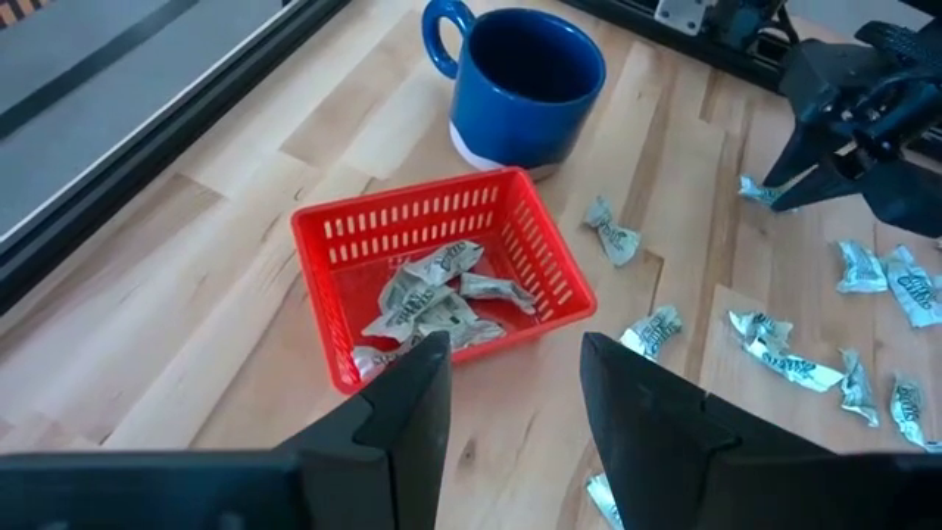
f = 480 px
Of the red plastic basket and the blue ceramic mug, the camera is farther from the blue ceramic mug.
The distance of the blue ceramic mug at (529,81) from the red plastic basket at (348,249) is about 21.1 cm.
